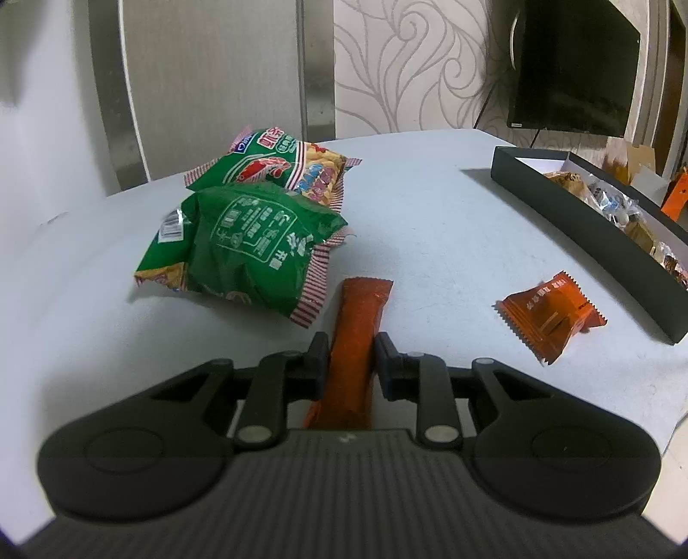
How far does the point at (556, 398) lie from the point of view of this shot in cm? Round it. 6
which one closer to camera, the point at (170, 505) or the point at (510, 261)? point at (170, 505)
Which lies at the greater depth: the point at (557, 345) or the point at (216, 9)? point at (216, 9)
Range to the point at (355, 271) in cm? Round it. 21
If I drew a straight line from the point at (556, 398) to the point at (355, 271), how long would it be in cm? Round it. 16
Tell me how far it is between the point at (510, 261) and the point at (557, 345). Measure in cm. Round it. 9
How far is the point at (216, 9) away from the point at (101, 103) in cm? Round it. 21
Find the depth of the point at (101, 103). Measure in cm. Round it. 31
